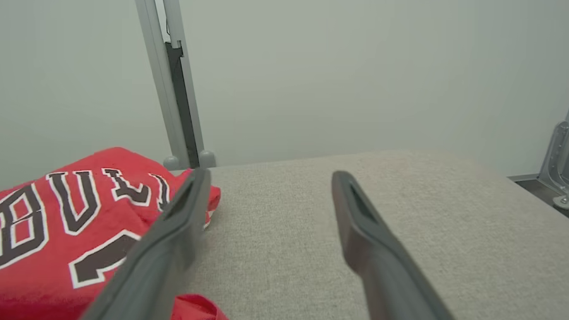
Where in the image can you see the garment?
[43,234]

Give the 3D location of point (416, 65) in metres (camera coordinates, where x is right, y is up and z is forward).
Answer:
(0.304, 0.216, 0.739)

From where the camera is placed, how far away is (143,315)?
0.198 ft

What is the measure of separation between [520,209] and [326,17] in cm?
53.2

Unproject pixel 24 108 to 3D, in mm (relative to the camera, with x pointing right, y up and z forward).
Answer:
(-567, 112, 656)

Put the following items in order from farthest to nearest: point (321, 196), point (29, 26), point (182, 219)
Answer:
point (29, 26)
point (321, 196)
point (182, 219)

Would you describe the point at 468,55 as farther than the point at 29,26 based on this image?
Yes

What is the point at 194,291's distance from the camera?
227mm

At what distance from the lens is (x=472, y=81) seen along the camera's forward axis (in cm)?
76.6

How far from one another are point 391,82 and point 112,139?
2.174ft

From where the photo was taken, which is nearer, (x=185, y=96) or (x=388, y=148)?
(x=185, y=96)

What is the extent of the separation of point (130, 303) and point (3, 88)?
0.82 metres

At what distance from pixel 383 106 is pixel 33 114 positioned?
2.609 feet

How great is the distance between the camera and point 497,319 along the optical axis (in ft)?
0.64

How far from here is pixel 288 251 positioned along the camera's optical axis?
264mm

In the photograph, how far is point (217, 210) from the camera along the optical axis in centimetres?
32.4

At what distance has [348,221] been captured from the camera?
9.0 centimetres

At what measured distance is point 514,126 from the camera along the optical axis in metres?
0.83
